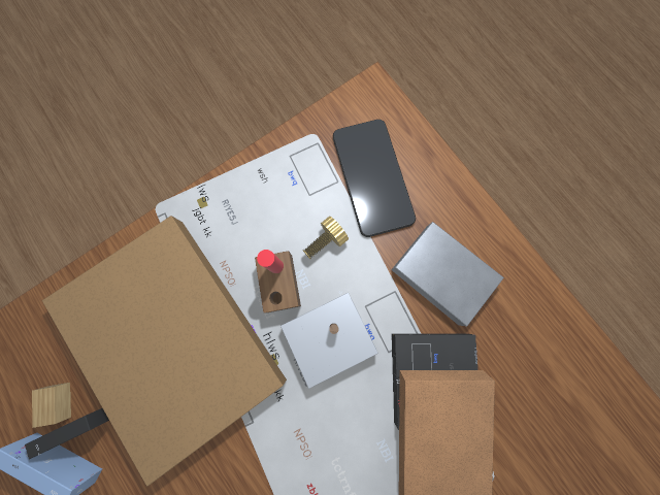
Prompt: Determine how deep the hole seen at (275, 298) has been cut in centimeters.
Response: Around 2.6 centimetres.

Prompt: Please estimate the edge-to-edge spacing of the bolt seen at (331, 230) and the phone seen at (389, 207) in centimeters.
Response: Around 2.1 centimetres.

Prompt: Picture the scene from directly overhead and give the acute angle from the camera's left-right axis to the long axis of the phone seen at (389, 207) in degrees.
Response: Around 75°.

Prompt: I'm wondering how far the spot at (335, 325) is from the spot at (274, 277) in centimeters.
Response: Around 9.1 centimetres.

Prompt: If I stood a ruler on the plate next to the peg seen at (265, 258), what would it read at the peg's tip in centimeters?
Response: Around 6.7 centimetres.

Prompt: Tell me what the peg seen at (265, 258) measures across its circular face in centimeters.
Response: Around 1.7 centimetres.

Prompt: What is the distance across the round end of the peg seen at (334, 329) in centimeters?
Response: Around 1.0 centimetres.

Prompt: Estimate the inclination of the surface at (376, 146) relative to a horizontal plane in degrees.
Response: Around 0°.

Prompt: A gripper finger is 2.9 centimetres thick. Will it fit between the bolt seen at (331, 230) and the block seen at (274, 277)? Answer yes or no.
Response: No.

